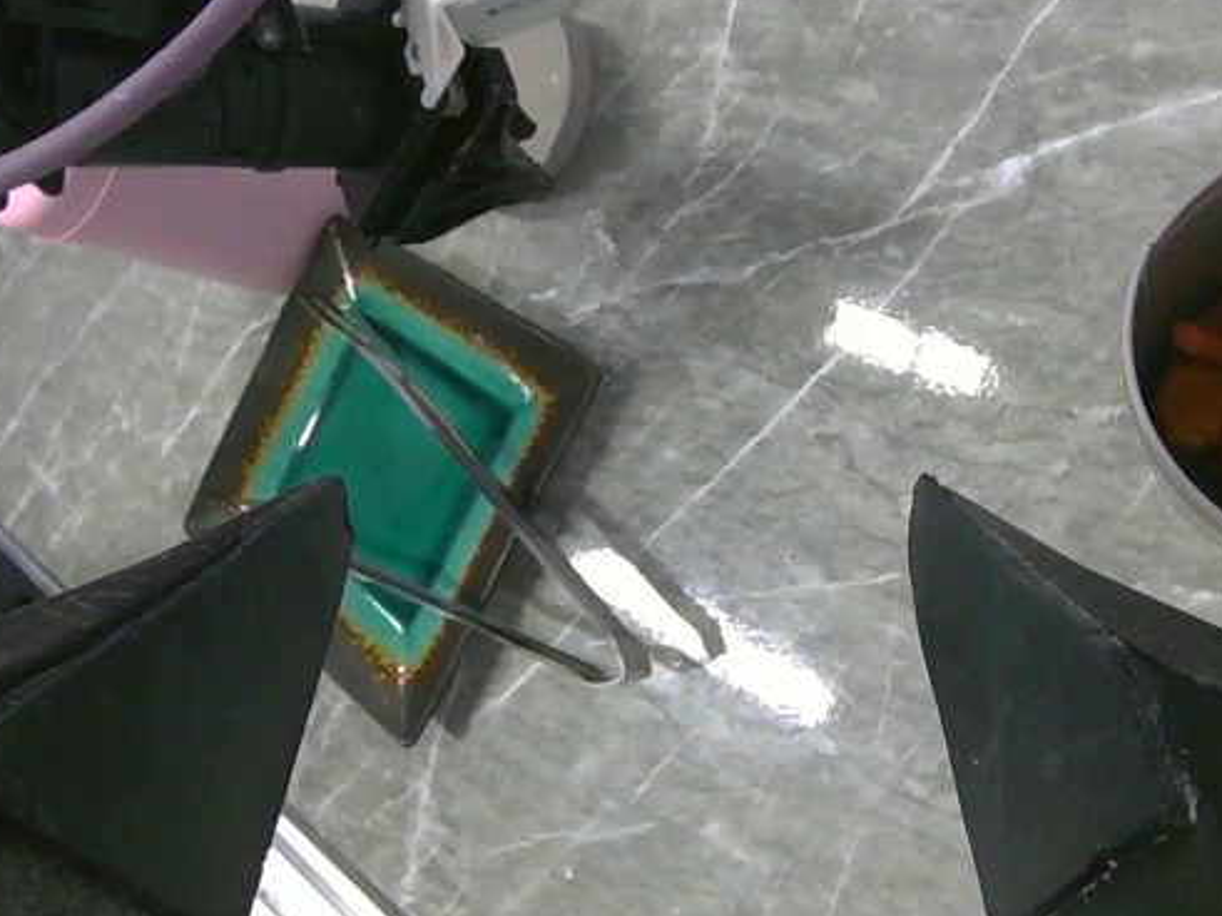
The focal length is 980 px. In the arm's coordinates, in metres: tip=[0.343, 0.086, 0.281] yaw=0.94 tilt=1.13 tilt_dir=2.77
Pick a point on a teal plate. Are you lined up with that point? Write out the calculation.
Teal plate: pixel (317, 411)
Spot straight below the gripper: (979, 543)
Offset right in the image ≈ -0.350 m
Offset up in the image ≈ 0.075 m
Image right, in the arm's axes = (cos(yaw), sin(yaw)) = (cos(0.94), sin(0.94)) = (0.590, 0.808)
Image up, in the arm's axes = (-sin(yaw), cos(yaw)) = (-0.808, 0.590)
Move = offset right · image right + offset up · image up = -0.350 · (0.590, 0.808) + 0.075 · (-0.808, 0.590) = (-0.267, -0.239) m
Goal = tip + move = (0.343, 0.086) + (-0.267, -0.239) = (0.076, -0.153) m
Length of the move = √((-0.267)² + (-0.239)²) = 0.358 m
Lined up (within 0.02 m)? 0.358 ≥ 0.02, so no
